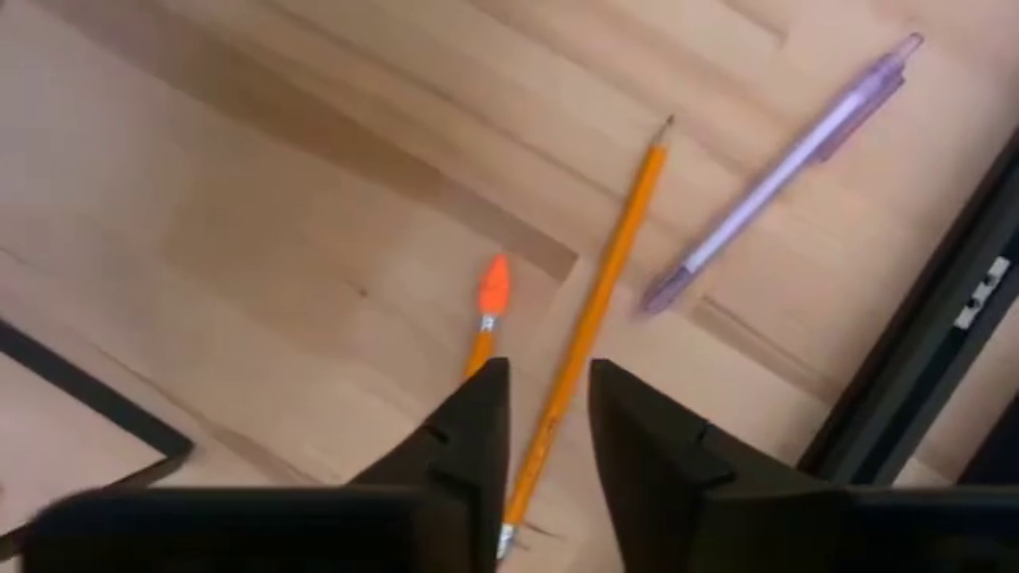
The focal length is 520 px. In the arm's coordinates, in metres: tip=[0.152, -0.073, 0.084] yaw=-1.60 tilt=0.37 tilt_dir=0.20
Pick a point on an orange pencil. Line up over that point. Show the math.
Orange pencil: at (593, 319)
Going straight down, the gripper lands at: (553, 334)
Error right in the image ≈ 0.016 m
Error up in the image ≈ 0.006 m
Image right, in the arm's axes = (cos(yaw), sin(yaw)) = (cos(-1.60), sin(-1.60)) = (-0.029, -1.000)
Image up, in the arm's axes = (-sin(yaw), cos(yaw)) = (1.000, -0.029)
Move = error right × image right + error up × image up = 0.016 × (-0.029, -1.000) + 0.006 × (1.000, -0.029) = (0.006, -0.016) m
Target = tip + move = (0.152, -0.073) + (0.006, -0.016) = (0.158, -0.089) m
Length of the move = √(0.006² + (-0.016)²) = 0.017 m
Lined up to begin with (within 0.02 m)? 0.017 < 0.02, so yes
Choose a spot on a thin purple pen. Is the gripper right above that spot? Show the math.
Thin purple pen: at (787, 164)
Going straight down, the gripper lands at: (553, 334)
Error right in the image ≈ 0.092 m
Error up in the image ≈ 0.068 m
Image right, in the arm's axes = (cos(yaw), sin(yaw)) = (cos(-1.60), sin(-1.60)) = (-0.029, -1.000)
Image up, in the arm's axes = (-sin(yaw), cos(yaw)) = (1.000, -0.029)
Move = error right × image right + error up × image up = 0.092 × (-0.029, -1.000) + 0.068 × (1.000, -0.029) = (0.065, -0.094) m
Target = tip + move = (0.152, -0.073) + (0.065, -0.094) = (0.217, -0.167) m
Length of the move = √(0.065² + (-0.094)²) = 0.114 m
Lined up (within 0.02 m)? 0.114 ≥ 0.02, so no
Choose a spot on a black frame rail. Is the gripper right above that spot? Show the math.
Black frame rail: at (922, 366)
Going straight down, the gripper lands at: (553, 334)
Error right in the image ≈ 0.135 m
Error up in the image ≈ -0.010 m
Image right, in the arm's axes = (cos(yaw), sin(yaw)) = (cos(-1.60), sin(-1.60)) = (-0.029, -1.000)
Image up, in the arm's axes = (-sin(yaw), cos(yaw)) = (1.000, -0.029)
Move = error right × image right + error up × image up = 0.135 × (-0.029, -1.000) + (-0.010) × (1.000, -0.029) = (-0.014, -0.135) m
Target = tip + move = (0.152, -0.073) + (-0.014, -0.135) = (0.138, -0.208) m
Length of the move = √((-0.014)² + (-0.135)²) = 0.136 m
Lined up (within 0.02 m)? 0.136 ≥ 0.02, so no
